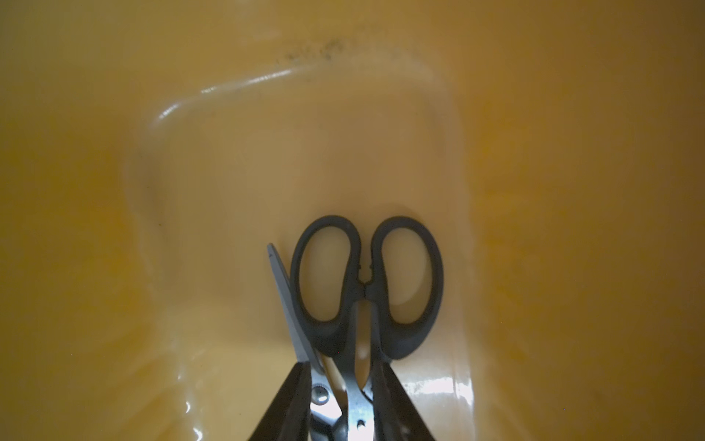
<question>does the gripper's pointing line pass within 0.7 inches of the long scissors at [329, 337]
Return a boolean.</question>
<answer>true</answer>
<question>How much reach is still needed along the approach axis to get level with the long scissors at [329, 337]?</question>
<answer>~1.1 centimetres</answer>
